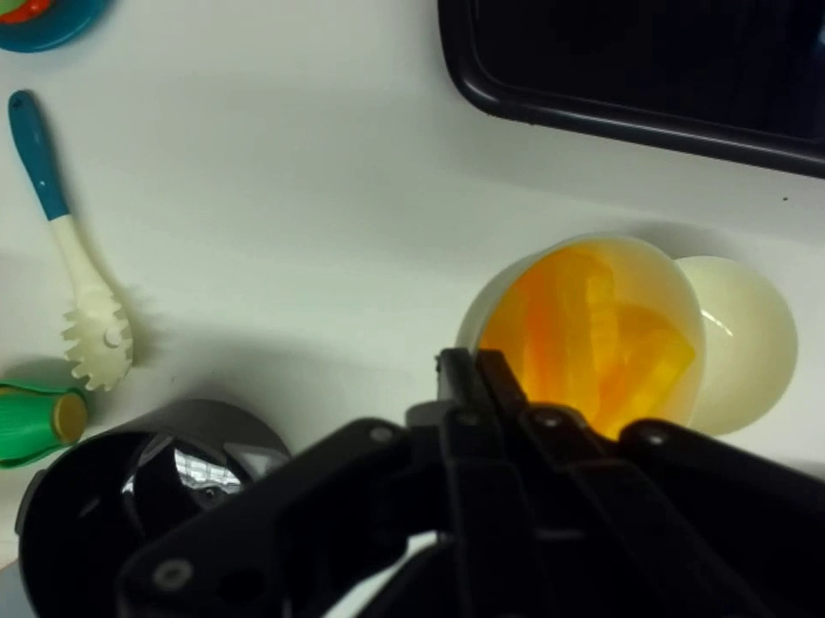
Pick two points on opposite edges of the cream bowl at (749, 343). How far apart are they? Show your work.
Real span ≈ 7.5 cm
Opposite edges: (734, 261), (744, 426)
Span in pixels = √((744 − 734)² + (426 − 261)²) = 165 px
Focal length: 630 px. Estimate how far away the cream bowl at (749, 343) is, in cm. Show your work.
Distance = focal length × real span / span in pixels = 630 × 7.5 / 165 = 28.6 cm
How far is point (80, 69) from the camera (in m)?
0.337
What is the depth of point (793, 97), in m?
0.296
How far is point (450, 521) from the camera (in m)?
0.091
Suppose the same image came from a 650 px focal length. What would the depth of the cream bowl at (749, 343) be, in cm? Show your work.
Distance = focal length × real span / span in pixels = 650 × 7.5 / 165 = 29.5 cm
